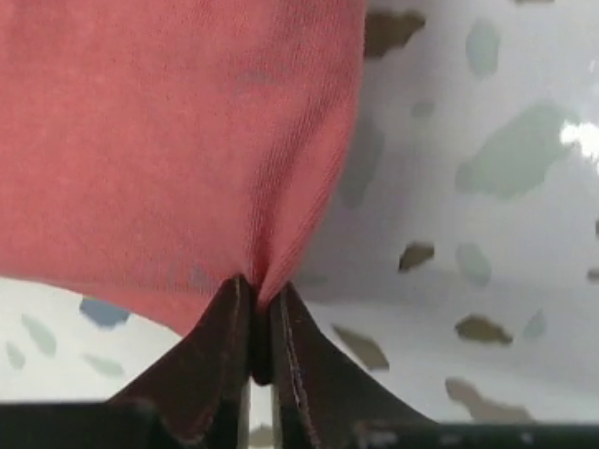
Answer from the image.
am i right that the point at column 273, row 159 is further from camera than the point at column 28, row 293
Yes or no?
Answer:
no
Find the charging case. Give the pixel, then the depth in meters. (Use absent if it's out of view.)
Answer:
absent
